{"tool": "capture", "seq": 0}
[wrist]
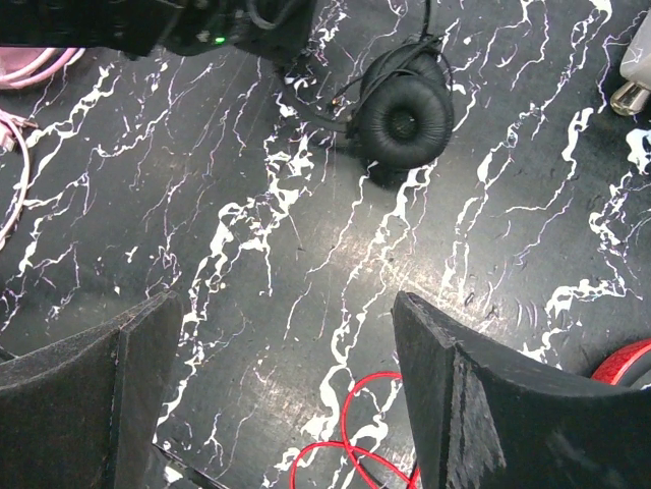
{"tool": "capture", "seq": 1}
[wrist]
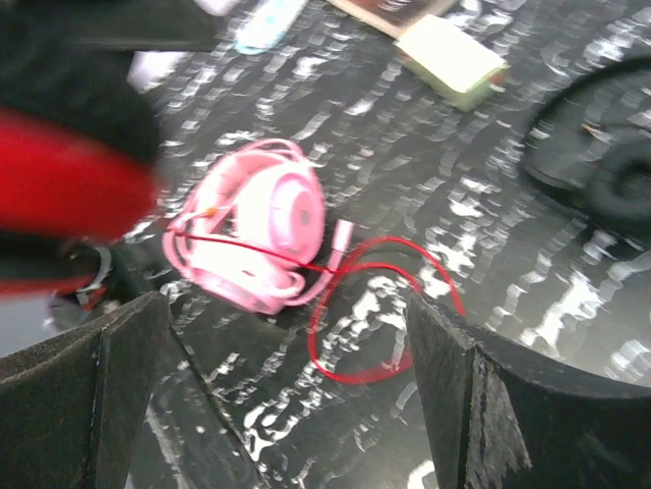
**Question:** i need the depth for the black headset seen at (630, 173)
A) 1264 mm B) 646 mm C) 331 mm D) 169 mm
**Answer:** C) 331 mm

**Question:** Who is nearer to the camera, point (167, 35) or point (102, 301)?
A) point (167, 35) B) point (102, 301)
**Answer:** A) point (167, 35)

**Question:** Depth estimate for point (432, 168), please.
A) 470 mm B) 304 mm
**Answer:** A) 470 mm

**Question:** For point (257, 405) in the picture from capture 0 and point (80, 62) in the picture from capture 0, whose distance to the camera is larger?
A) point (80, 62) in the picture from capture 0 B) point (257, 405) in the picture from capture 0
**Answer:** A) point (80, 62) in the picture from capture 0

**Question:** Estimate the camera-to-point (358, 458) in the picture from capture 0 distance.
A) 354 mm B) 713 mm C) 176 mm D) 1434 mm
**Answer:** A) 354 mm

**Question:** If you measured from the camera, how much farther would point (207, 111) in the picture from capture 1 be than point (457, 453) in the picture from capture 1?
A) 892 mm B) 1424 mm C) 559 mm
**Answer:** C) 559 mm

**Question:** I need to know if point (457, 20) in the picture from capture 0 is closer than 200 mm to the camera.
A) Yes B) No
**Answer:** B) No

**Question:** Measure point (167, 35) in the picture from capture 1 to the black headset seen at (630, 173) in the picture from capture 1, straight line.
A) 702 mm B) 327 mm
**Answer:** B) 327 mm

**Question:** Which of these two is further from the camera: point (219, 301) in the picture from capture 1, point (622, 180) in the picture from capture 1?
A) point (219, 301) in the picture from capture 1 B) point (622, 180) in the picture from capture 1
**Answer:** A) point (219, 301) in the picture from capture 1

